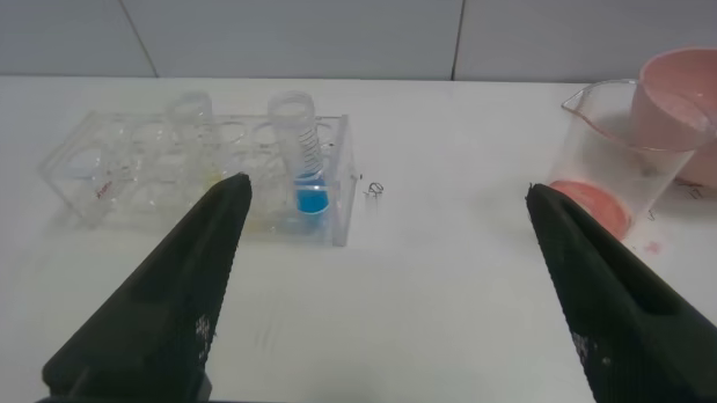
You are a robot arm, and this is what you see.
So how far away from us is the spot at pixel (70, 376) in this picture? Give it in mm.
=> 60 millimetres
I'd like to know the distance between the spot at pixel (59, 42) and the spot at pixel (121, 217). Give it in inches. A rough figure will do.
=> 13 inches
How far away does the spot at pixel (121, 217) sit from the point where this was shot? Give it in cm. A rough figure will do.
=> 35 centimetres
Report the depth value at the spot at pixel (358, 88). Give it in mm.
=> 474 millimetres
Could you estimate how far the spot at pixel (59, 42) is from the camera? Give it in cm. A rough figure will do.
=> 50 centimetres
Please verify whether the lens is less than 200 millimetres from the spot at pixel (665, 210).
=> No
